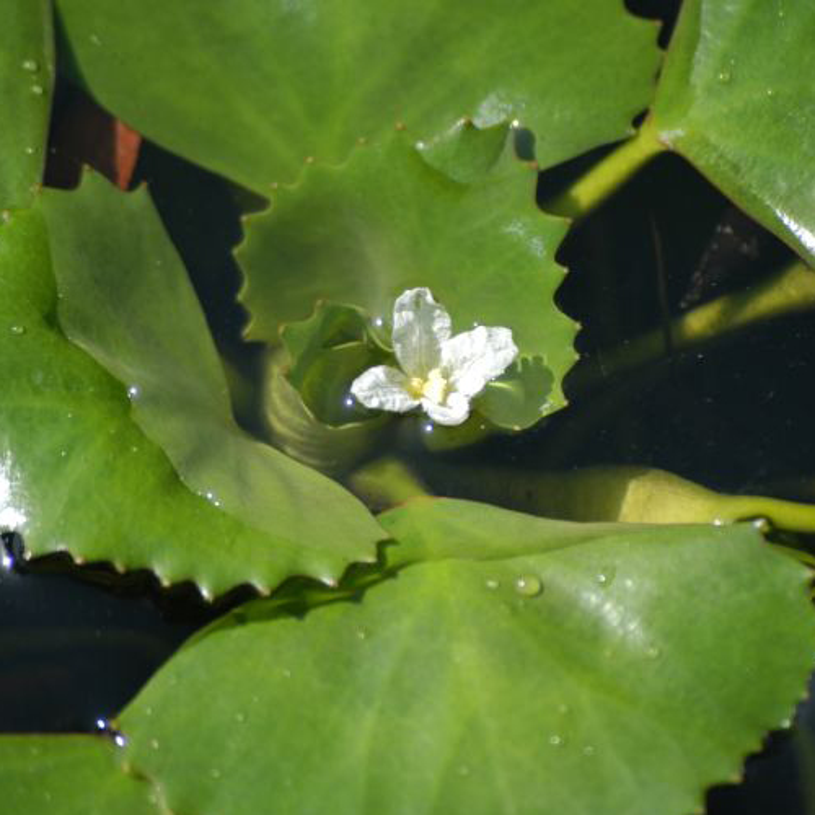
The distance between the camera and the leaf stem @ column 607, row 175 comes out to 21.9 cm.
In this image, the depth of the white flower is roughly 19.4 cm.
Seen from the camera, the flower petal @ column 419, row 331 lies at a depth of 19.0 cm.
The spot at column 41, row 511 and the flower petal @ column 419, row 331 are 4.1 cm apart.
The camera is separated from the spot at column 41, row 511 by 17.9 cm.
